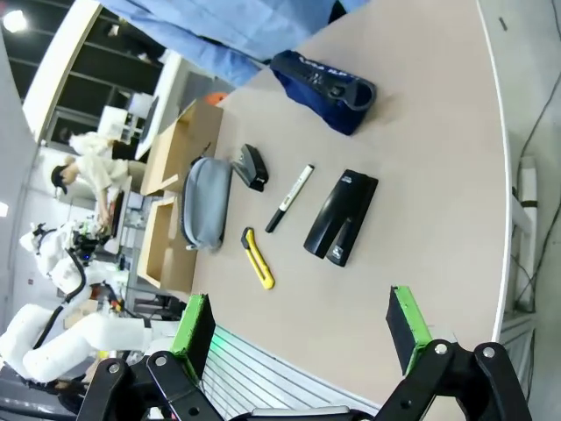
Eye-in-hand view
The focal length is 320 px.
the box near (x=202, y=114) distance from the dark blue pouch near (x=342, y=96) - 57 centimetres
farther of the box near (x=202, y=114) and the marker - the box
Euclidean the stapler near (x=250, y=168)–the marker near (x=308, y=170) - 15 centimetres
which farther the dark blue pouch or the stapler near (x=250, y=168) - the stapler
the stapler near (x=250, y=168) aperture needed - 5 centimetres
